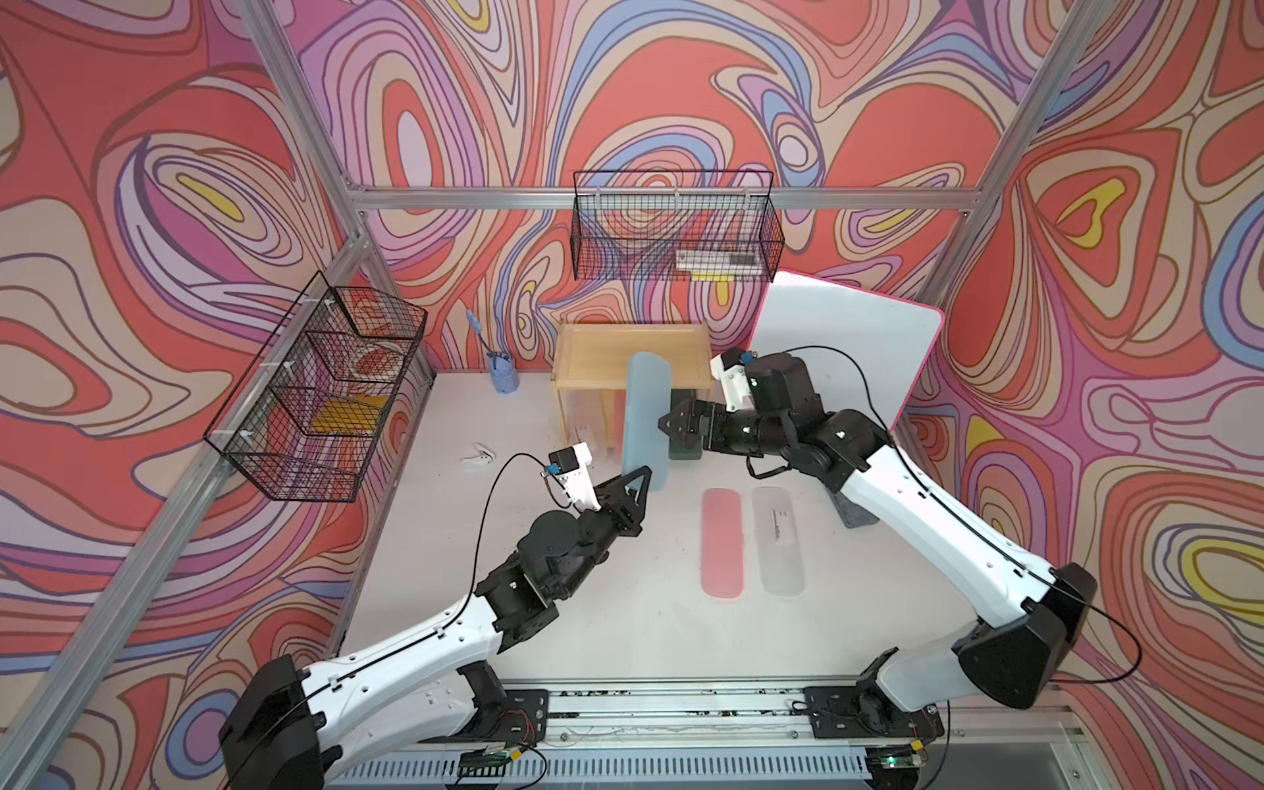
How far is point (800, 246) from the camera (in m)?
1.018
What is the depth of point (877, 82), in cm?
79.9
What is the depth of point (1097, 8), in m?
0.691
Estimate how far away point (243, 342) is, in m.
0.686
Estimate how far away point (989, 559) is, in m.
0.431
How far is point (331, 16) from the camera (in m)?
0.716
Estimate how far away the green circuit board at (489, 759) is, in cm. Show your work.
Actual size ≈ 9.2 cm
Edges: (459, 759), (519, 759)
Size in the image = 519 − 459 = 60 px
Focal length ≈ 480 px
Depth = focal length × actual size ÷ size in the image = 480 × 9.2 ÷ 60 = 73.6 cm
